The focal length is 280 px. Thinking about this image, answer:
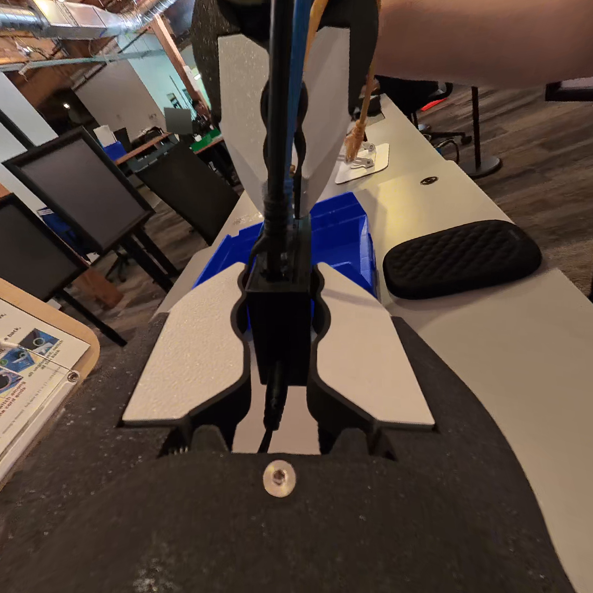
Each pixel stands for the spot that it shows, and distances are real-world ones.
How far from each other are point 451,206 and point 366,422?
0.550 metres

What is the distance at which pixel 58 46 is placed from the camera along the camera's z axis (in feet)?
14.145

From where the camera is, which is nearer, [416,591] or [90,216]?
[416,591]

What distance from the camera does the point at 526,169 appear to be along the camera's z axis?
1.653 meters

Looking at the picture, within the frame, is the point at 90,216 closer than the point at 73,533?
No

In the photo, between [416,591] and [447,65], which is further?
[447,65]

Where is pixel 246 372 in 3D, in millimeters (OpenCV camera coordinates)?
(-14, 20, 74)

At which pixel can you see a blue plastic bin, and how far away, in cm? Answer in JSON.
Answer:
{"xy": [342, 239], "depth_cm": 55.0}

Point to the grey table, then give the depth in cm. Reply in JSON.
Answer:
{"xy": [489, 364], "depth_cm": 29.8}

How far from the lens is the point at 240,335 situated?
0.278 ft

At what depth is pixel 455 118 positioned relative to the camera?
8.515 ft

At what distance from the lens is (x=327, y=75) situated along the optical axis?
13.2 cm

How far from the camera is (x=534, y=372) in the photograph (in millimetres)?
278

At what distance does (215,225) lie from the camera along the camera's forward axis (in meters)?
1.300

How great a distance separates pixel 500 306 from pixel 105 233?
0.986m

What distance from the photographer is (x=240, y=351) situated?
0.080m

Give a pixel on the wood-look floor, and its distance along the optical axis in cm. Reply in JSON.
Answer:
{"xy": [543, 174], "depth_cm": 156.5}

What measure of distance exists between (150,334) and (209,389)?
2.9 cm

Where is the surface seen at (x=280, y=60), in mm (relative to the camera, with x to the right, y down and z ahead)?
(-4, -61, 69)

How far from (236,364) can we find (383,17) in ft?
0.938
